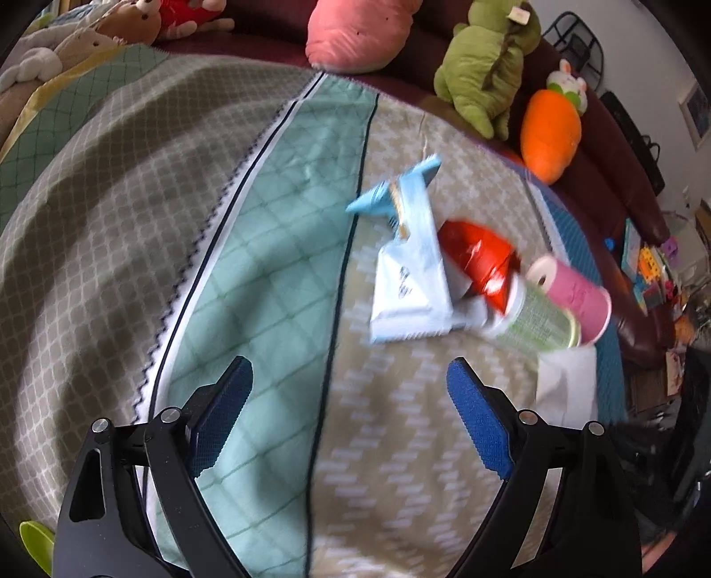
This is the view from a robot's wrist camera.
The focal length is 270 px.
Prompt: Estimate, in the real 3D scene, the distance from the orange carrot at (551, 133) to the tube container at (542, 320). Give it in millimetres. Tell me briefly.
Response: Around 808mm.

Prompt: Any idea how far the red foil wrapper at (480, 262) is from pixel (244, 196)? Give it in millimetres. Tell me briefly.
Response: Somewhere around 160mm.

Prompt: Which has the larger depth value, pixel (329, 431) or the orange carrot at (551, 133)? Tell me briefly.
Response: The orange carrot at (551, 133).

Prompt: I'm trying to tell which is farther from the camera, the white-and-blue wrapper at (413, 271) or pixel (311, 204). Tell me briefly.
Response: Probably pixel (311, 204).

Prompt: How far away does the tube container at (542, 320) sit from the point where this was shot? Give it in millimetres. Tell me briefly.
Response: The camera is 152mm from the tube container at (542, 320).

Prompt: Tell me if the pink cup at (573, 298) is nearer to the camera than 100mm. Answer yes or no.
Response: no

Prompt: Okay, pixel (296, 127) versus the patterned blanket at (133, 249): which one's closer to the camera? Tell me briefly.
Response: It looks like the patterned blanket at (133, 249) is nearer.

